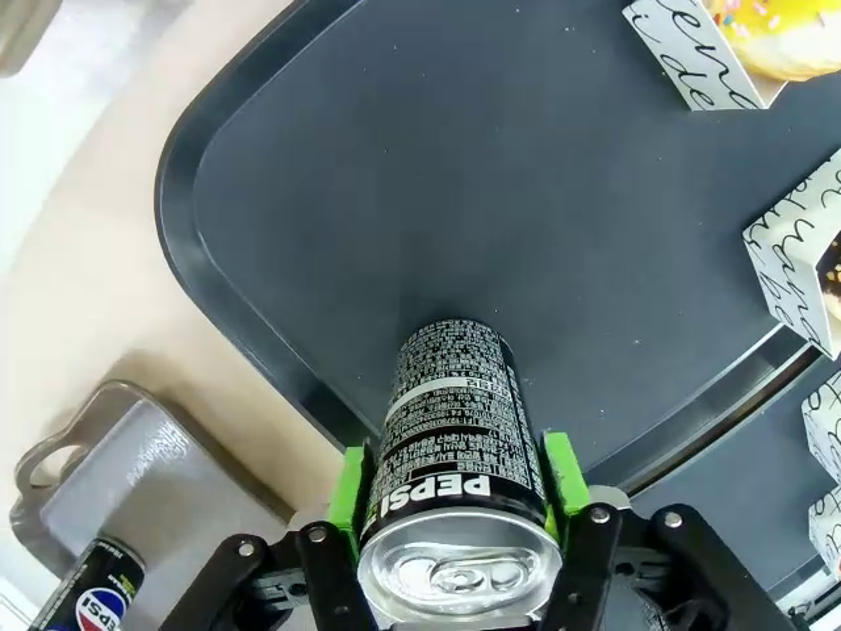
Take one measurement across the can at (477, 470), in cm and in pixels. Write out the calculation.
Real size ≈ 4.3 cm
Opposite edges: (376, 470), (540, 470)
Size in the image = 540 - 376 = 164 px
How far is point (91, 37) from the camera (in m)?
0.15
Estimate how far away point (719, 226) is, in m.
0.18
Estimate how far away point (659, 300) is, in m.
0.20
